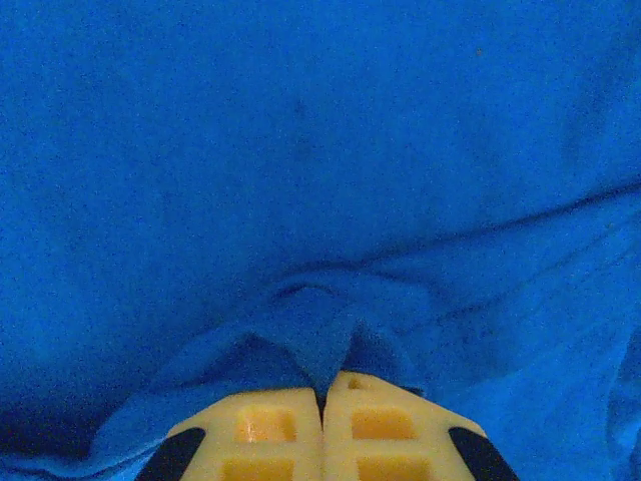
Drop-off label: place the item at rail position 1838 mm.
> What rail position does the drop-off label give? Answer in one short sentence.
The label gives a rail position of 1838 mm.
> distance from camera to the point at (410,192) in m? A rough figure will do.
0.11
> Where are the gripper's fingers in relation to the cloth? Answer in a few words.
Over the cloth
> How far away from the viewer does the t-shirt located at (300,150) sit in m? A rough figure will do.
0.10
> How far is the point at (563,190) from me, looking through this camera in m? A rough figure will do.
0.11
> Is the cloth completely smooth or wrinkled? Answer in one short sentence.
The cloth is wrinkled, with folds near the gripper.
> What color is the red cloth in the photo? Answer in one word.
Blue
